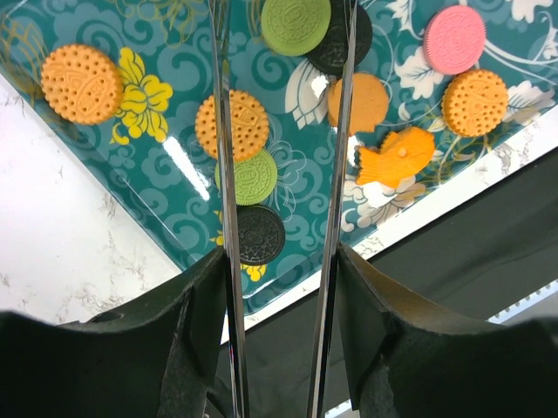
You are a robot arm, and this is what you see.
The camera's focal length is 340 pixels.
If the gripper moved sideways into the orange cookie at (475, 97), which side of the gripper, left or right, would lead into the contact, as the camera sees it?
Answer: right
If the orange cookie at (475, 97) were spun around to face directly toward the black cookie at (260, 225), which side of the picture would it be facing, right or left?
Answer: left
